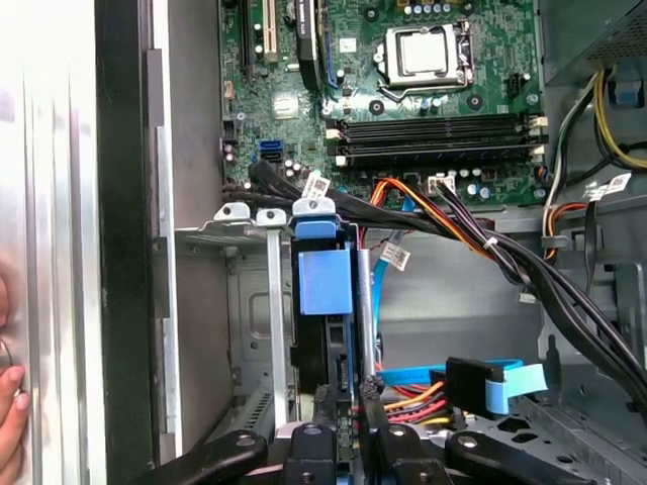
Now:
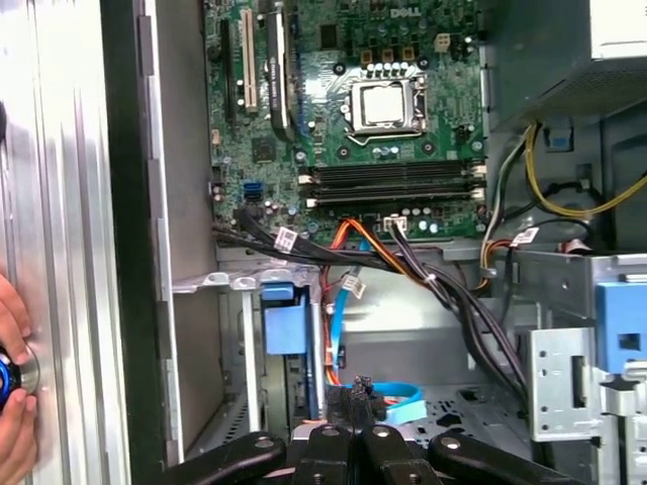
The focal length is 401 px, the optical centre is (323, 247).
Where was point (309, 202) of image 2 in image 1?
[339, 160]
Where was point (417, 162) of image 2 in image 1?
[462, 116]
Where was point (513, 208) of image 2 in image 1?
[575, 173]
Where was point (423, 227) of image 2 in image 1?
[472, 192]
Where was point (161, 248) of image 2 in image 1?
[160, 165]
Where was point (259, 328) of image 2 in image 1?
[289, 282]
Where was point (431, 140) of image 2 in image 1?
[478, 94]
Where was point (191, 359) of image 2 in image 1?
[195, 341]
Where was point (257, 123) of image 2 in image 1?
[276, 75]
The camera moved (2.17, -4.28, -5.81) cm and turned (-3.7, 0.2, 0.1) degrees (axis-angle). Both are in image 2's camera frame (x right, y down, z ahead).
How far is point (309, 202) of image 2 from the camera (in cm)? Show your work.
Same point in image 1: (339, 160)
Lens distortion: small
Without the rotation = (339, 160) rotated by (3.7, -0.2, -0.1) degrees = (338, 132)
Disparity in y = 132 - 202 = -70 px
Pixels from centre = 132 - 247 = -115 px
Depth = (focal length * move down - pixels from centre * move ahead) / disparity = (401 * (-4.28) - (-115) * (-5.81)) / (-70) = (-1716.28 - 668.15) / (-70) = -2384.43 / (-70) = 34.1 cm
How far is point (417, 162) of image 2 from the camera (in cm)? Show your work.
Same point in image 1: (462, 116)
Lens distortion: small
Without the rotation = (462, 116) rotated by (3.7, -0.2, -0.1) degrees = (463, 87)
Disparity in y = 87 - 162 = -75 px
Pixels from centre = 87 - 247 = -160 px
Depth = (focal length * move down - pixels from centre * move ahead) / disparity = (401 * (-4.28) - (-160) * (-5.81)) / (-75) = (-1716.28 - 929.6) / (-75) = -2645.88 / (-75) = 35.3 cm
